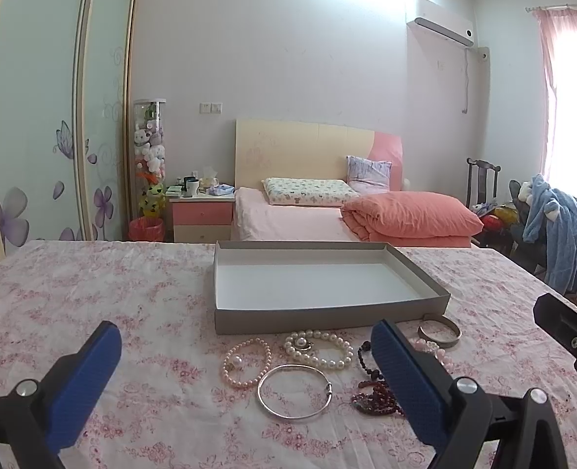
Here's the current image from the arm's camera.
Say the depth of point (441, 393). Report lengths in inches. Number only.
2.6
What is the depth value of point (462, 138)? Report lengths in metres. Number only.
2.774
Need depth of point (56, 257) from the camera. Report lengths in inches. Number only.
17.4
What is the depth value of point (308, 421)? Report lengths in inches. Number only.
8.8
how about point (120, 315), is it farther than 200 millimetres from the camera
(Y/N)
Y
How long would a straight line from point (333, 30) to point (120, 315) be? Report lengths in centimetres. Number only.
270.9
